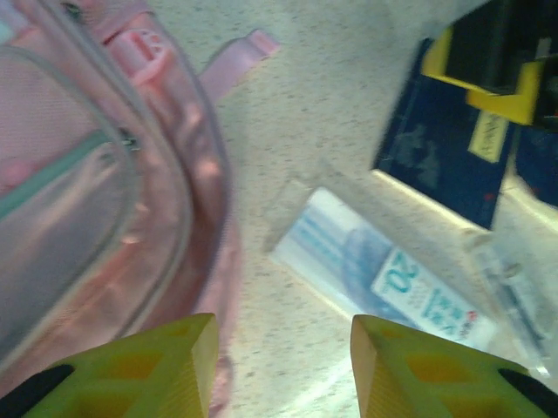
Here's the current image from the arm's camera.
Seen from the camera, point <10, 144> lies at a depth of 17.4 cm.
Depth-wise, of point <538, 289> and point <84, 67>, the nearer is point <84, 67>.
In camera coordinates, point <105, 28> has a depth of 22.3 cm.
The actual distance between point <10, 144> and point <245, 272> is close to 16.6 cm.
